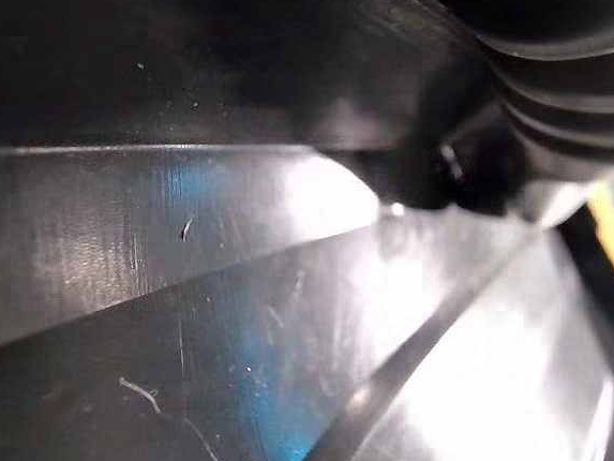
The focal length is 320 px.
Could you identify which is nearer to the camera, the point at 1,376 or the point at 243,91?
the point at 1,376

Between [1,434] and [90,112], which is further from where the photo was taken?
[90,112]

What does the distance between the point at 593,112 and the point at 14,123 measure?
13.4 centimetres

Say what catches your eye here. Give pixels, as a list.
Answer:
- narrow raised ridge (390,377)
- thin yellow strip (609,220)
- black plastic housing (222,323)

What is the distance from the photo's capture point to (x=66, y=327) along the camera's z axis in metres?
0.108

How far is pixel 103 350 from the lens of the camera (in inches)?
4.08

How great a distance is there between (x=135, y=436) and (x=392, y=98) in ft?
0.435

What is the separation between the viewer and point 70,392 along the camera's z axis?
3.44 inches

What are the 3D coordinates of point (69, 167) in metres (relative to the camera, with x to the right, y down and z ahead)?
(-0.075, -0.020, 0.108)

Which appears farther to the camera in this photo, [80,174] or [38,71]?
[80,174]

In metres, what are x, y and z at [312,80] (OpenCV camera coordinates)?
(0.002, -0.051, 0.111)

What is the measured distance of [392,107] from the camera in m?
0.126

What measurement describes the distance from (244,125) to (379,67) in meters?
0.048

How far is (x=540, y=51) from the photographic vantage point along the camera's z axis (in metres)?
0.062

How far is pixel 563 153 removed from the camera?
0.093 meters

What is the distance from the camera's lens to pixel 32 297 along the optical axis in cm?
10.8

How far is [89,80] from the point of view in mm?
87

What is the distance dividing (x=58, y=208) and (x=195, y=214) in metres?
0.045
